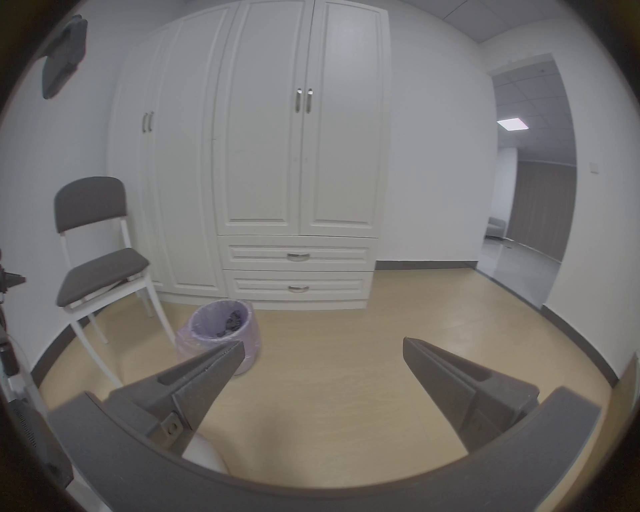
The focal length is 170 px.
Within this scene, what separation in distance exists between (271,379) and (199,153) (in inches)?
39.36

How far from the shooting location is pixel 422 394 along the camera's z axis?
0.493 meters

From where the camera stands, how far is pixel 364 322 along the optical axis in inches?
35.57

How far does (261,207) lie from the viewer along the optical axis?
0.735m

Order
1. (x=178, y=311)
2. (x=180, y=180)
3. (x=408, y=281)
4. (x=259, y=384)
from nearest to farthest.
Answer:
1. (x=259, y=384)
2. (x=180, y=180)
3. (x=178, y=311)
4. (x=408, y=281)

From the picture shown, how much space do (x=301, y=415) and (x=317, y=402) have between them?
75 millimetres

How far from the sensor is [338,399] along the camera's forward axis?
506mm

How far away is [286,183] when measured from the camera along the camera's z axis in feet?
2.324

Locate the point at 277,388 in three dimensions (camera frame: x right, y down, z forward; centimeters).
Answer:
(-15.9, 48.6, 53.4)

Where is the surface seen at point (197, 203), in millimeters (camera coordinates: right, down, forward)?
(-578, -249, 689)

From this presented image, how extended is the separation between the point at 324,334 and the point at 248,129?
100.5cm

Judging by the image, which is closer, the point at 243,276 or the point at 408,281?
the point at 243,276

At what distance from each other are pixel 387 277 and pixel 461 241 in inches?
39.31

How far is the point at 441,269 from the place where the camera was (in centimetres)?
162.7

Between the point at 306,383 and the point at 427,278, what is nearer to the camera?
the point at 306,383

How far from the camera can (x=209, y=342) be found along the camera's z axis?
43.5 cm

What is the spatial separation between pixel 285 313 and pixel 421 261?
4.604ft

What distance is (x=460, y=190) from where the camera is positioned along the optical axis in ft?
4.372

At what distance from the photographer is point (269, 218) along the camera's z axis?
75.7cm

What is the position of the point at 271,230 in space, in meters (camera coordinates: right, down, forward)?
(-0.226, -0.118, 0.777)

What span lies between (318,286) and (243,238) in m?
0.448

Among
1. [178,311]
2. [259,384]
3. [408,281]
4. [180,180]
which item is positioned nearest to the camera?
[259,384]
